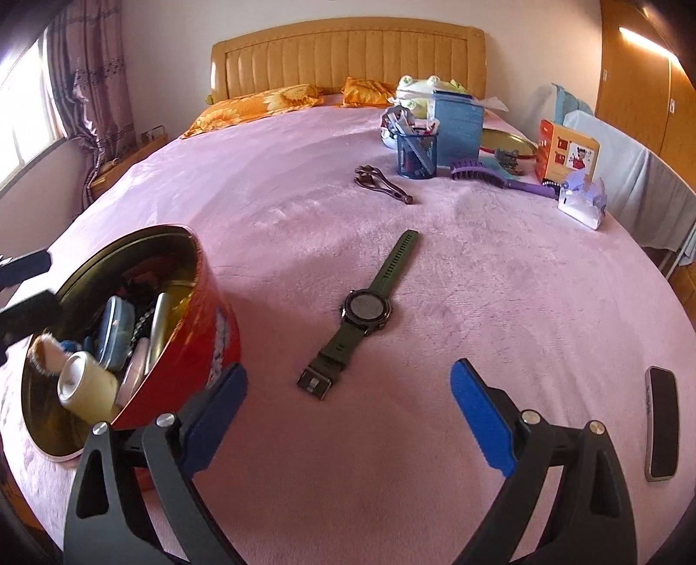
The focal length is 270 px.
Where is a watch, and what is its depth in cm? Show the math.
Location: (366, 308)
Edges: (343, 301), (384, 325)
Span in pixels = √((384 − 343)² + (325 − 301)²) = 48 px
True span ≈ 4.5 cm
Depth = focal length × true span ÷ span in pixels = 270 × 4.5 ÷ 48 = 25.3 cm
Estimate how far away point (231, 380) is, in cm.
9.7
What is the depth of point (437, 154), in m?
0.50
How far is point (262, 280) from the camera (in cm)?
27.9
